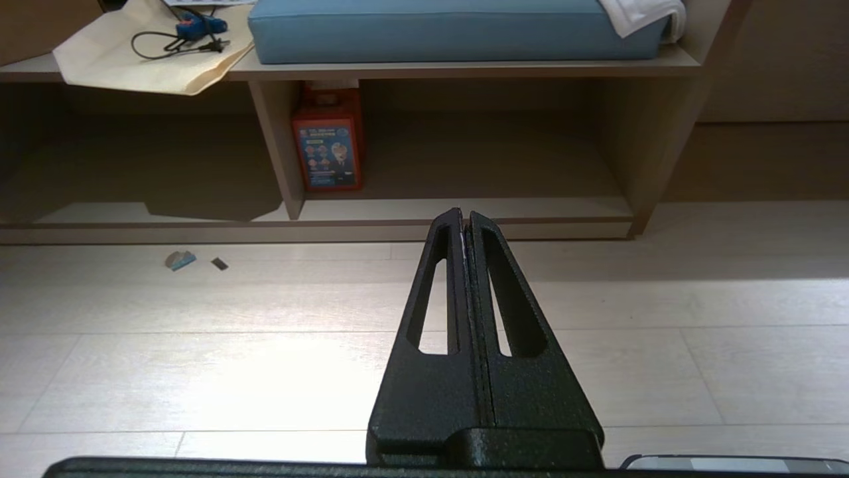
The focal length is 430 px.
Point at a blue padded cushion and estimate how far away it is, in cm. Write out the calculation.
Position in the image: (308, 30)
Edge pixels: (252, 31), (662, 31)
Span in pixels = 662 - 252 = 410 px
Physical span ~ 69.6 cm
Distance = focal length * physical span / span in pixels = 430 * 69.6 / 410 = 73.0 cm
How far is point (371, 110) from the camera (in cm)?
132.3
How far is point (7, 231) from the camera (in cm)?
100.3
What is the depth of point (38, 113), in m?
1.21
